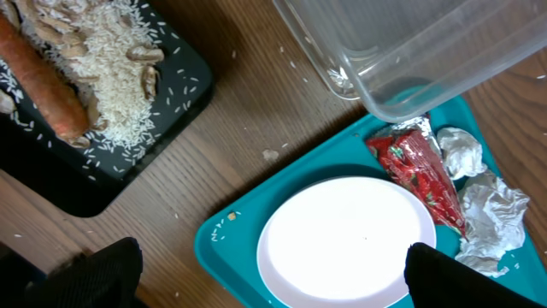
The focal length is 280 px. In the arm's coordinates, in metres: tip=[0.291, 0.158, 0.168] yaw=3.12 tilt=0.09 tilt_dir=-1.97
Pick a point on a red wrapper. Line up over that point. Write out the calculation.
Red wrapper: pixel (405, 155)
Going straight down, the gripper lands at: (267, 122)
Error right in the image ≈ 0.119 m
Error up in the image ≈ -0.020 m
Image right, in the arm's axes = (cos(yaw), sin(yaw)) = (cos(3.12), sin(3.12)) = (-1.000, 0.022)
Image up, in the arm's axes = (-sin(yaw), cos(yaw)) = (-0.022, -1.000)
Move = error right × image right + error up × image up = 0.119 × (-1.000, 0.022) + (-0.020) × (-0.022, -1.000) = (-0.119, 0.023) m
New position = tip + move = (0.291, 0.158) + (-0.119, 0.023) = (0.172, 0.181) m
Length of the move = √((-0.119)² + 0.023²) = 0.121 m
Already lined up (within 0.02 m)? 0.121 ≥ 0.02, so no
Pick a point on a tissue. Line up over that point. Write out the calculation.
Tissue: pixel (492, 204)
Going straight down, the gripper lands at: (267, 122)
Error right in the image ≈ 0.204 m
Error up in the image ≈ -0.064 m
Image right, in the arm's axes = (cos(yaw), sin(yaw)) = (cos(3.12), sin(3.12)) = (-1.000, 0.022)
Image up, in the arm's axes = (-sin(yaw), cos(yaw)) = (-0.022, -1.000)
Move = error right × image right + error up × image up = 0.204 × (-1.000, 0.022) + (-0.064) × (-0.022, -1.000) = (-0.203, 0.068) m
New position = tip + move = (0.291, 0.158) + (-0.203, 0.068) = (0.088, 0.226) m
Length of the move = √((-0.203)² + 0.068²) = 0.214 m
Already lined up (within 0.02 m)? 0.214 ≥ 0.02, so no
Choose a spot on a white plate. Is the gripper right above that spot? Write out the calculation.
White plate: pixel (338, 235)
Going straight down, the gripper lands at: (267, 122)
Error right in the image ≈ 0.077 m
Error up in the image ≈ -0.122 m
Image right, in the arm's axes = (cos(yaw), sin(yaw)) = (cos(3.12), sin(3.12)) = (-1.000, 0.022)
Image up, in the arm's axes = (-sin(yaw), cos(yaw)) = (-0.022, -1.000)
Move = error right × image right + error up × image up = 0.077 × (-1.000, 0.022) + (-0.122) × (-0.022, -1.000) = (-0.074, 0.124) m
New position = tip + move = (0.291, 0.158) + (-0.074, 0.124) = (0.217, 0.282) m
Length of the move = √((-0.074)² + 0.124²) = 0.144 m
Lined up (within 0.02 m)? 0.144 ≥ 0.02, so no
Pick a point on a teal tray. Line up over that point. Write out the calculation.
Teal tray: pixel (340, 157)
Going straight down, the gripper lands at: (267, 122)
Error right in the image ≈ 0.071 m
Error up in the image ≈ -0.033 m
Image right, in the arm's axes = (cos(yaw), sin(yaw)) = (cos(3.12), sin(3.12)) = (-1.000, 0.022)
Image up, in the arm's axes = (-sin(yaw), cos(yaw)) = (-0.022, -1.000)
Move = error right × image right + error up × image up = 0.071 × (-1.000, 0.022) + (-0.033) × (-0.022, -1.000) = (-0.070, 0.035) m
New position = tip + move = (0.291, 0.158) + (-0.070, 0.035) = (0.221, 0.193) m
Length of the move = √((-0.070)² + 0.035²) = 0.078 m
Already lined up (within 0.02 m)? 0.078 ≥ 0.02, so no
